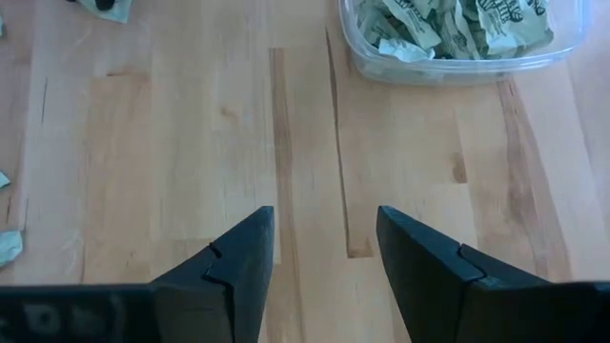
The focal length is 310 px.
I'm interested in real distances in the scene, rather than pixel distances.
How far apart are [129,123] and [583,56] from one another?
1.106 ft

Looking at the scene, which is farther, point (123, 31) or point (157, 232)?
point (123, 31)

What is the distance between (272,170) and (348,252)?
2.97 inches

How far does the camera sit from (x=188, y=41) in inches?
9.13

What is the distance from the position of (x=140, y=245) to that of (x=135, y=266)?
0.045ft

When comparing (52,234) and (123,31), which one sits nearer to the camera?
(52,234)

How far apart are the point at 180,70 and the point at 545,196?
0.895ft

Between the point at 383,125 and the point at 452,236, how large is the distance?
88mm

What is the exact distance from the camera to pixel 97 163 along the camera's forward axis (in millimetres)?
216

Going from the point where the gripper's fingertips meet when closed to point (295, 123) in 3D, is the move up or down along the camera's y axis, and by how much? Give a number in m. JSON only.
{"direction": "up", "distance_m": 0.052}

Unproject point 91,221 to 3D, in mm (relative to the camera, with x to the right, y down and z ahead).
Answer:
(-143, 35, 209)

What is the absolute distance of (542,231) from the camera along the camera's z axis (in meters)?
0.21

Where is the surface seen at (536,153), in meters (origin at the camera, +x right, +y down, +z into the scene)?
(0.164, -0.011, 0.216)

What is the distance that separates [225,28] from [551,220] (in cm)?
26.8

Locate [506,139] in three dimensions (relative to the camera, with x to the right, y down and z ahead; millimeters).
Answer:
(144, -22, 218)

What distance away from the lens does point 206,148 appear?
218 millimetres

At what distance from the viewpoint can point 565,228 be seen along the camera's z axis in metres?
0.21

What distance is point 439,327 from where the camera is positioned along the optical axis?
0.233 ft

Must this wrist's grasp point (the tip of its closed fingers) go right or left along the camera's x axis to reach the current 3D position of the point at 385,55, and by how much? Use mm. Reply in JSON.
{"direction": "right", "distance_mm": 35}

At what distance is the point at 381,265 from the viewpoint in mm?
204

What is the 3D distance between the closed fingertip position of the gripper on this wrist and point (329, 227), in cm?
10.1

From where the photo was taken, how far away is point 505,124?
0.723ft

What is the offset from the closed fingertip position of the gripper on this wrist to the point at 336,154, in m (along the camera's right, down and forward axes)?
(0.013, -0.029, 0.108)

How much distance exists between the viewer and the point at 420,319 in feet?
0.26
